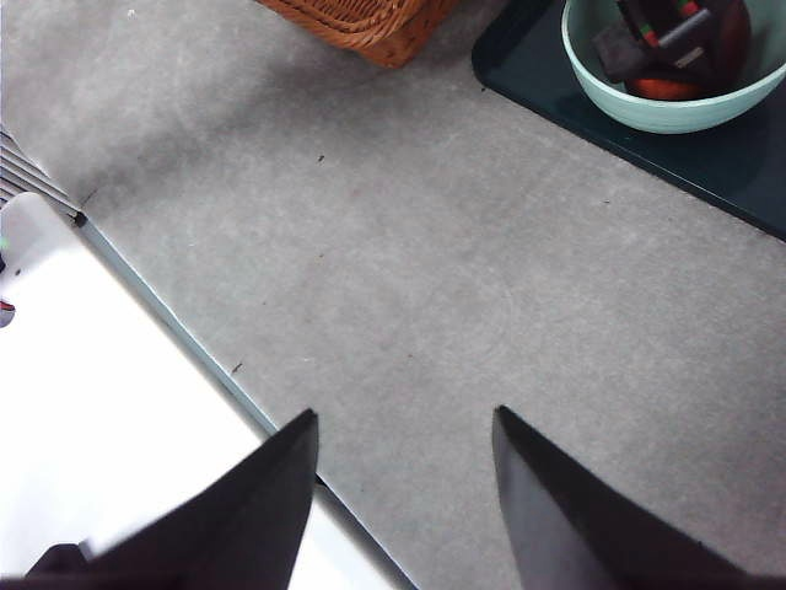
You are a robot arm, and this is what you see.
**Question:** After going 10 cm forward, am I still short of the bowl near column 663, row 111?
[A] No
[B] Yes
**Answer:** [B]

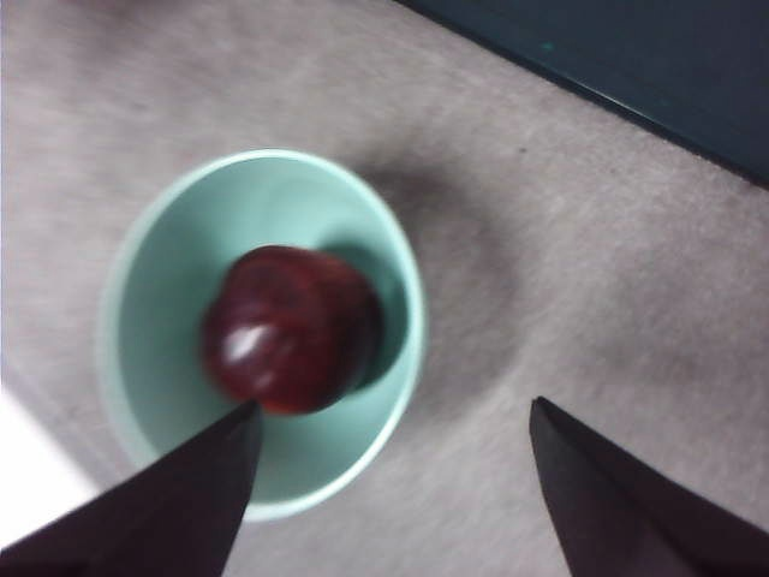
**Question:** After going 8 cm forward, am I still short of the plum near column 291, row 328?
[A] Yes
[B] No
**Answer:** [B]

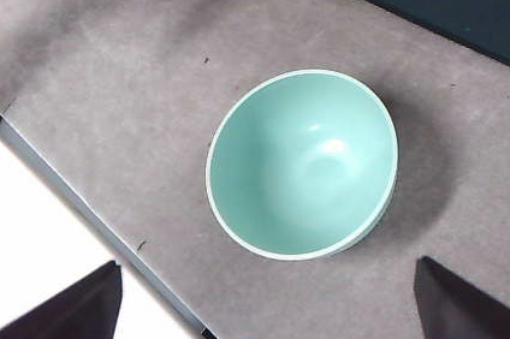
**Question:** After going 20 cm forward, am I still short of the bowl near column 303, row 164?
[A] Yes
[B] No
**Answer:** [A]

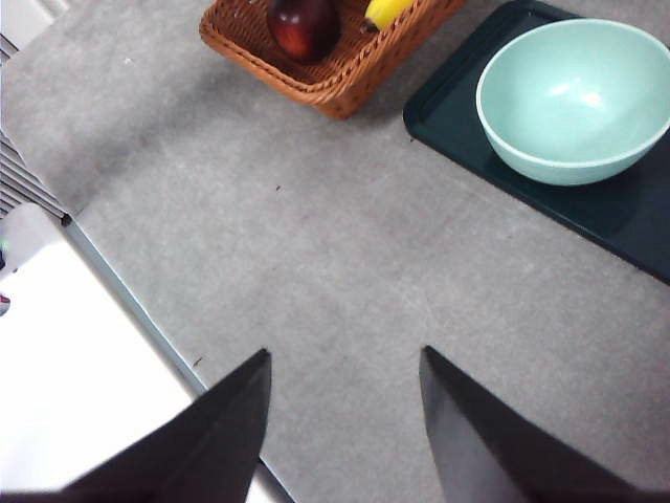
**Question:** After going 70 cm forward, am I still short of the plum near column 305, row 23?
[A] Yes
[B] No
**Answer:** [B]

